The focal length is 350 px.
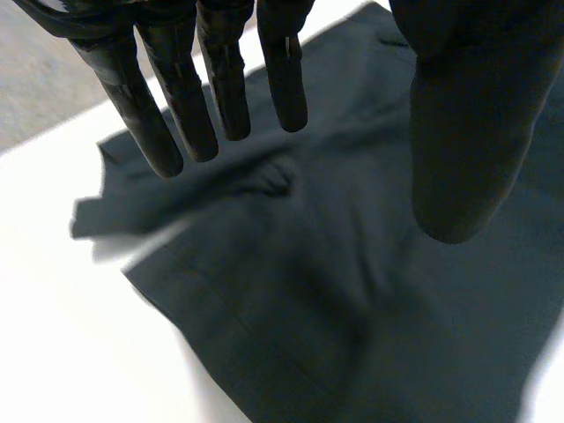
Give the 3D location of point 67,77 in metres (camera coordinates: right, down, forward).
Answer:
(-0.417, -0.264, 0.663)

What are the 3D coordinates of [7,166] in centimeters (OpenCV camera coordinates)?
(-48.0, -8.3, 59.8)

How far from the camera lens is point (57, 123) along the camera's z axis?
68.2cm

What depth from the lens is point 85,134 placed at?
2.033 ft

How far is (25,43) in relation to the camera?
1.993 ft

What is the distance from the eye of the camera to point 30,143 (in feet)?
2.13

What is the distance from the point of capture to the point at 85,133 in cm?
62.4

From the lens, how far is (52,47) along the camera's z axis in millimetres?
630

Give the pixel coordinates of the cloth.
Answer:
(291, 291)

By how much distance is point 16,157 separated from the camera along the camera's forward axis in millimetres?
617

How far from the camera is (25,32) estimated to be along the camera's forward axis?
1.972 ft
